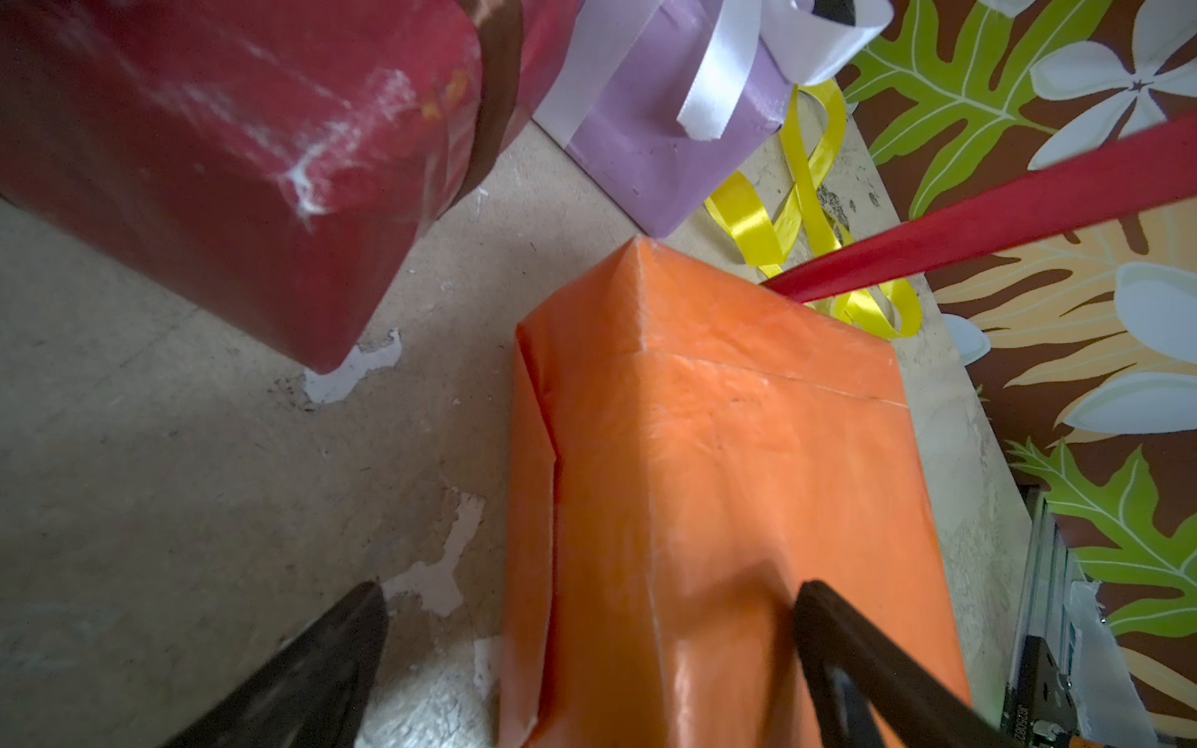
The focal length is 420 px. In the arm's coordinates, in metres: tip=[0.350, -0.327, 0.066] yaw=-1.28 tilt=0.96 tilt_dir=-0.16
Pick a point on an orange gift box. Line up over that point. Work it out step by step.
Orange gift box: pixel (717, 471)
Where the gripper would land: (596, 607)
Gap right in the image ≈ 0.022 m
Gap up in the image ≈ 0.027 m
Image right, in the arm's axes = (cos(yaw), sin(yaw)) = (cos(-1.28), sin(-1.28)) = (0.287, -0.958)
Image up, in the arm's axes = (-sin(yaw), cos(yaw)) = (0.958, 0.287)
Move = gap right × image right + gap up × image up = 0.022 × (0.287, -0.958) + 0.027 × (0.958, 0.287) = (0.032, -0.013) m
New position = tip + move = (0.350, -0.327) + (0.032, -0.013) = (0.382, -0.340) m
Distance to move = √(0.032² + (-0.013)²) = 0.035 m
Lined up before the move (within 0.02 m)? 0.035 ≥ 0.02, so no
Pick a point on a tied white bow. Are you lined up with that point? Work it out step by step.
Tied white bow: pixel (812, 45)
Where the gripper would land: (596, 607)
Gap right in the image ≈ 0.064 m
Gap up in the image ≈ 0.170 m
Image right, in the arm's axes = (cos(yaw), sin(yaw)) = (cos(-1.28), sin(-1.28)) = (0.287, -0.958)
Image up, in the arm's axes = (-sin(yaw), cos(yaw)) = (0.958, 0.287)
Move = gap right × image right + gap up × image up = 0.064 × (0.287, -0.958) + 0.170 × (0.958, 0.287) = (0.181, -0.013) m
New position = tip + move = (0.350, -0.327) + (0.181, -0.013) = (0.531, -0.340) m
Distance to move = √(0.181² + (-0.013)²) = 0.181 m
Lined up (within 0.02 m)? 0.181 ≥ 0.02, so no
